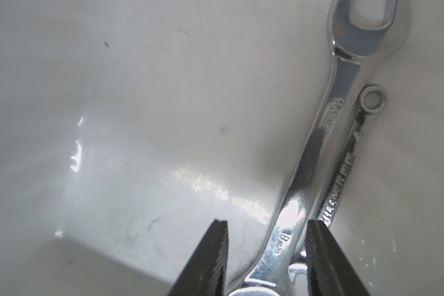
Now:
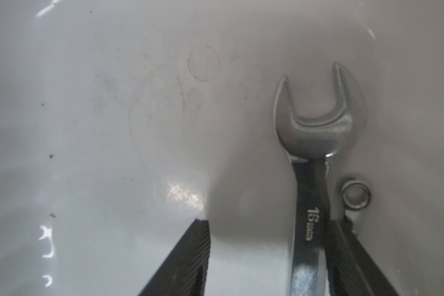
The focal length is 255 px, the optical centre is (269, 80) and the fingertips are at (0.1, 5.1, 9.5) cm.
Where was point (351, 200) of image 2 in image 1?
[367, 104]
